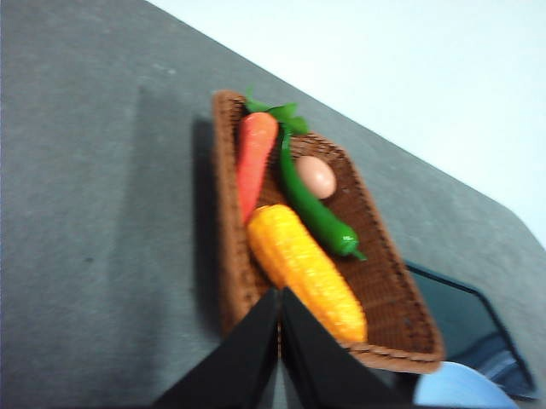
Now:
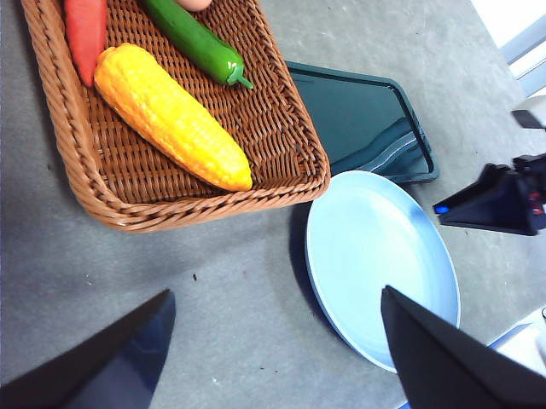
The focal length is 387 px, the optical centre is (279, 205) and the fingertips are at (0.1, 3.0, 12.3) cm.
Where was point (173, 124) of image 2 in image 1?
[306, 270]
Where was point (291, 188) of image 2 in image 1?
[409, 354]
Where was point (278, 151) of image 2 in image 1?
[387, 320]
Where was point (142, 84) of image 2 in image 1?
[287, 234]
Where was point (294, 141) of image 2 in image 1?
[404, 314]
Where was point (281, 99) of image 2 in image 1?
[391, 273]
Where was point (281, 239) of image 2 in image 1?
out of view
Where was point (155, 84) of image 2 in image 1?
[297, 236]
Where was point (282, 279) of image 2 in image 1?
out of view
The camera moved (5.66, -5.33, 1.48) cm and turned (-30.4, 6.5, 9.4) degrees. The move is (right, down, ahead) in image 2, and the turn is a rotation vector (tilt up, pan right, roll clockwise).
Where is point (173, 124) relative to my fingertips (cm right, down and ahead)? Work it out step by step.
In image 1: (306, 270)
Lens distortion: small
Corrected for the turn = (306, 270) rotated by (30.4, -6.5, -9.4) degrees = (254, 56)
Parallax in x = 254 - 173 = 81 px
Pixels from centre = 254 - 279 = -25 px
Depth = (focal length * move right - pixels from centre * move ahead) / parallax = (387 * 5.66 - (-25) * 1.48) / 81 = (2190.42 - (-37)) / 81 = 2227.42 / 81 = 27.5 cm
Right of the camera = (x - centre x) * depth / focal length = (173 - 279) * 27.5 / 387 = -7.5 cm
Down from the camera = (y - centre y) * depth / focal length = (124 - 205) * 27.5 / 387 = -5.8 cm
From the fingertips = (right, down, depth) - fingertips = (-7.5, -5.8, 27.5) - (0.1, 3.0, 12.3) = (-7.6, -8.8, 15.2) cm
Is that point where the fingertips would close? no
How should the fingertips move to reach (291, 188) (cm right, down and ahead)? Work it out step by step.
In image 1: (409, 354)
Lens distortion: small
Corrected for the turn = (409, 354) rotated by (30.4, -6.5, -9.4) degrees = (361, 123)
Parallax in x = 361 - 291 = 70 px
Pixels from centre = 361 - 279 = 82 px
Depth = (focal length * move right - pixels from centre * move ahead) / parallax = (387 * 5.66 - 82 * 1.48) / 70 = (2190.42 - 121.36) / 70 = 2069.06 / 70 = 29.6 cm
Right of the camera = (x - centre x) * depth / focal length = (291 - 279) * 29.6 / 387 = 0.9 cm
Down from the camera = (y - centre y) * depth / focal length = (188 - 205) * 29.6 / 387 = -1.3 cm
From the fingertips = (right, down, depth) - fingertips = (0.9, -1.3, 29.6) - (0.1, 3.0, 12.3) = (0.8, -4.3, 17.3) cm
Is that point where the fingertips would close? no
